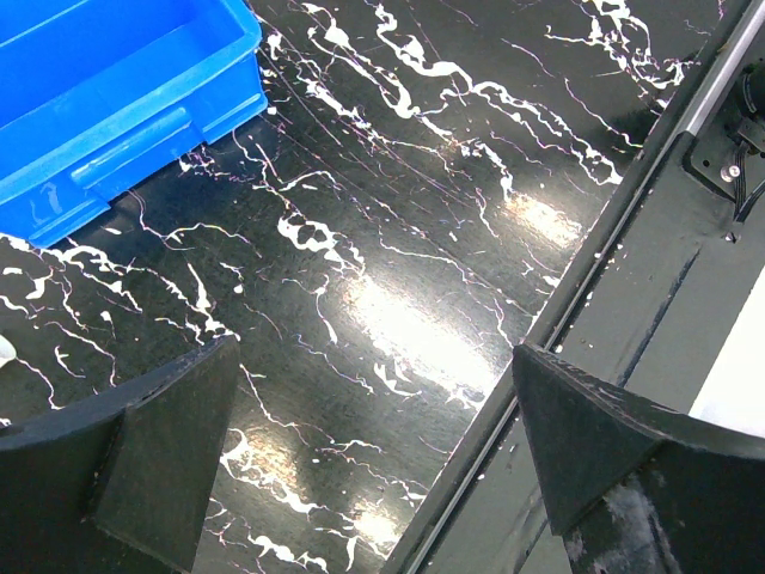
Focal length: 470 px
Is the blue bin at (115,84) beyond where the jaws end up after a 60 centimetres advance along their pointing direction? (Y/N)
N
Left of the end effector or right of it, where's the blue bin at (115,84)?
left
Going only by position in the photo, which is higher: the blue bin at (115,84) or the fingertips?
the blue bin at (115,84)
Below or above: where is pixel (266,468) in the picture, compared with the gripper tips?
below
